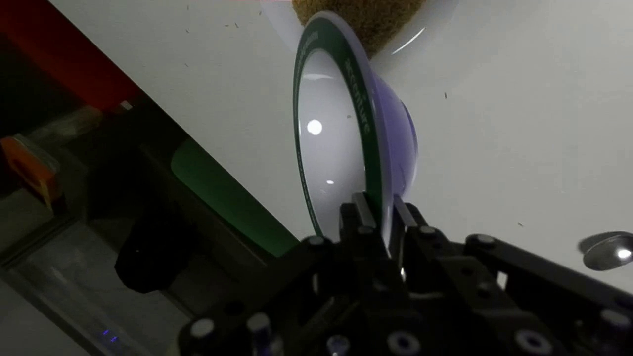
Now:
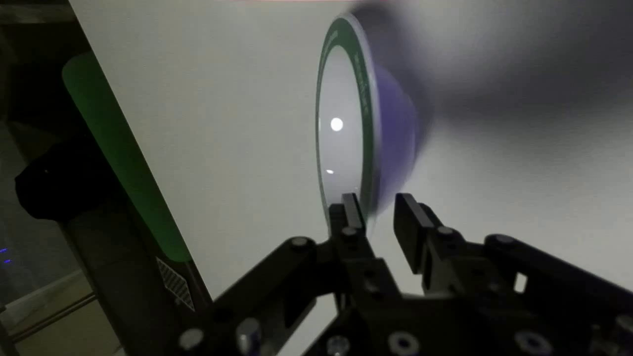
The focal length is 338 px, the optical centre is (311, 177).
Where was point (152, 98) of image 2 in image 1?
[270, 162]
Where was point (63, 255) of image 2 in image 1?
[170, 317]
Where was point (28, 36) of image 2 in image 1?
[88, 146]
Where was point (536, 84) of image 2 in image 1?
out of view
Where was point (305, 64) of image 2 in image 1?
[430, 99]
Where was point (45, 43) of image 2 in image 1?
[102, 145]
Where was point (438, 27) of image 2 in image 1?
[553, 45]
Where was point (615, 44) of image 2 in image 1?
out of view
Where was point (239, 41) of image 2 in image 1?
hidden
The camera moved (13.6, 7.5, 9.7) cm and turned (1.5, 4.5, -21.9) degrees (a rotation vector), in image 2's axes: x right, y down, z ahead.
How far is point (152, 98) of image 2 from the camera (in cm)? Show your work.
In image 1: (270, 162)
Lens distortion: small
With the camera's turn undone = (270, 162) rotated by (-1.5, -4.5, 21.9) degrees = (250, 151)
Shift in x = 250 - 152 = 98 px
Pixels from centre = 250 - 311 = -61 px
Depth = (focal length × move right - pixels from centre × move ahead) / shift = (338 × 13.6 - (-61) × 9.7) / 98 = (4596.8 - (-591.7)) / 98 = 5188.5 / 98 = 52.9 cm
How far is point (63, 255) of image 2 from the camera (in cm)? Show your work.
In image 1: (170, 317)
Lens distortion: small
With the camera's turn undone = (170, 317) rotated by (-1.5, -4.5, 21.9) degrees = (90, 262)
Shift in x = 90 - 63 = 27 px
Pixels from centre = 90 - 311 = -221 px
Depth = (focal length × move right - pixels from centre × move ahead) / shift = (338 × 13.6 - (-221) × 9.7) / 27 = (4596.8 - (-2143.7)) / 27 = 6740.5 / 27 = 249.6 cm
